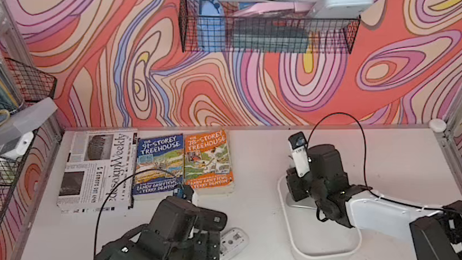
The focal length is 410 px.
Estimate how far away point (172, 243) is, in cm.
62.0
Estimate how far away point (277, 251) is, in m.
0.97
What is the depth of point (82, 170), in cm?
108.7
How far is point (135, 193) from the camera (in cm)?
105.0
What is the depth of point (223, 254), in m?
0.94
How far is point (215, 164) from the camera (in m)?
1.11
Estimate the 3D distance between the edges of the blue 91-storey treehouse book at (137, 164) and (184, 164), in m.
0.13
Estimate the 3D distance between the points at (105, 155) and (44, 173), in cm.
21.0
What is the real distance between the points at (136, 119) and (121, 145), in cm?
13.9
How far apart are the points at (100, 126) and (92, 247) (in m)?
0.76
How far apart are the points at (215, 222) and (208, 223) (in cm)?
1.7
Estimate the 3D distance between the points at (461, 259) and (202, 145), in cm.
75.0
